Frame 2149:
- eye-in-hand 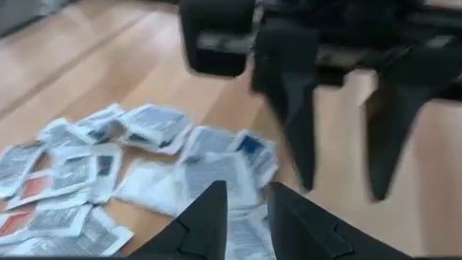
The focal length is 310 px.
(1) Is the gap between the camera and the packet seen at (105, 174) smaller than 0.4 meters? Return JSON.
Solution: {"value": true}
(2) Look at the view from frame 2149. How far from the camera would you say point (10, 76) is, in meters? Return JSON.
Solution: {"value_m": 0.332}
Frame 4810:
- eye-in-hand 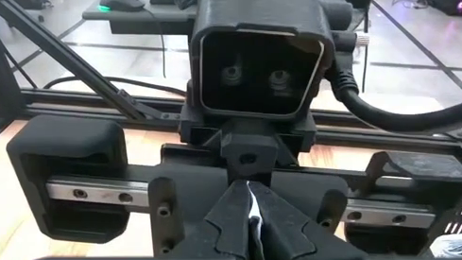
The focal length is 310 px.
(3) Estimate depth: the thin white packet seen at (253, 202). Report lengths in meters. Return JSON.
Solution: {"value_m": 0.087}
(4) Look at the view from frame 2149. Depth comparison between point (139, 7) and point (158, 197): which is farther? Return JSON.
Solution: {"value": "point (139, 7)"}
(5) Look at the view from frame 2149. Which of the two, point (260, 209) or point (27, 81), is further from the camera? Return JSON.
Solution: {"value": "point (27, 81)"}
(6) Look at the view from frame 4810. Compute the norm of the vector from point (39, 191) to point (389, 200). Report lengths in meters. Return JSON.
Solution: {"value_m": 0.152}
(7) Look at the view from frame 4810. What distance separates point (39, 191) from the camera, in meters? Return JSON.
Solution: {"value_m": 0.128}
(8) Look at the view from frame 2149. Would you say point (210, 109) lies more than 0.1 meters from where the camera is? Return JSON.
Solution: {"value": true}
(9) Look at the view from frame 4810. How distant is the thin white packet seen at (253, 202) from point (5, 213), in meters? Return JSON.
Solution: {"value_m": 0.399}
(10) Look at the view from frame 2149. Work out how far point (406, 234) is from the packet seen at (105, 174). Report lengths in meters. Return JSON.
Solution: {"value_m": 0.207}
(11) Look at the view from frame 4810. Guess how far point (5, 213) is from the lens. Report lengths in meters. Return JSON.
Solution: {"value_m": 0.356}
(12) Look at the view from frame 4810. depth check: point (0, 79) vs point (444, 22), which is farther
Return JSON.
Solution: {"value": "point (444, 22)"}
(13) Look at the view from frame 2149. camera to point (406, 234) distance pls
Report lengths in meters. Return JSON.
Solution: {"value_m": 0.194}
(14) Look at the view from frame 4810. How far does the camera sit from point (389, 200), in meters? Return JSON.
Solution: {"value_m": 0.134}
